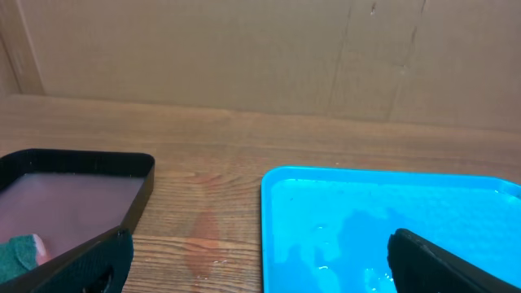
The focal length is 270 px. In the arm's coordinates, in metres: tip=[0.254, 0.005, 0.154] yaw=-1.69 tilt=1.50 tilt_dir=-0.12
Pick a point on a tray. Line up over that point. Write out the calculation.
Tray: pixel (335, 210)
Going straight down, the gripper lands: below the picture
Gap right in the picture ≈ 0.112 m
Gap up in the picture ≈ 0.193 m
Picture right, in the arm's axes = (cos(yaw), sin(yaw)) = (cos(-1.69), sin(-1.69)) = (-0.119, -0.993)
Picture up, in the arm's axes = (-sin(yaw), cos(yaw)) = (0.993, -0.119)
Move = gap right · picture right + gap up · picture up = 0.112 · (-0.119, -0.993) + 0.193 · (0.993, -0.119) = (0.178, -0.134) m
Goal = tip + move = (0.254, 0.005) + (0.178, -0.134) = (0.432, -0.129) m
Length of the move = √(0.178² + (-0.134)²) = 0.223 m
Lined up already (within 0.02 m)? 0.223 ≥ 0.02, so no
